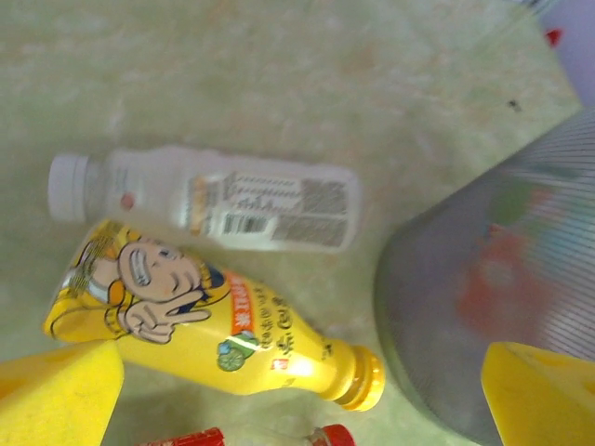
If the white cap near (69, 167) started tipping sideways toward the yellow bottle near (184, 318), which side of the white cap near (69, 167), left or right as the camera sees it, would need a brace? right
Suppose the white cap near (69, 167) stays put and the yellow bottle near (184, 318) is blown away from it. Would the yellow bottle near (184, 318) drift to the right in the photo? yes
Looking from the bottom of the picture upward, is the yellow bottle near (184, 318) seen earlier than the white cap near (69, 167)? yes
